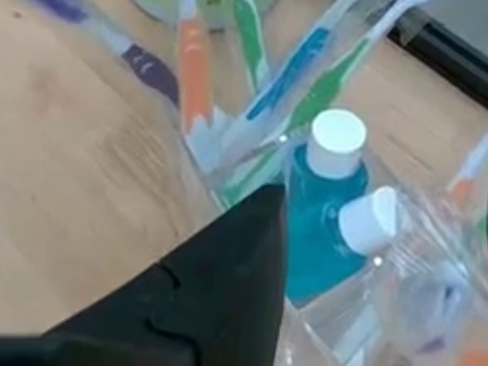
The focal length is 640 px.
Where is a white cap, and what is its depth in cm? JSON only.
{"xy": [337, 128], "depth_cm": 26.0}
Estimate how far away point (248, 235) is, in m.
0.08
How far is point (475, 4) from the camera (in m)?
1.75
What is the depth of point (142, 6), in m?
0.41
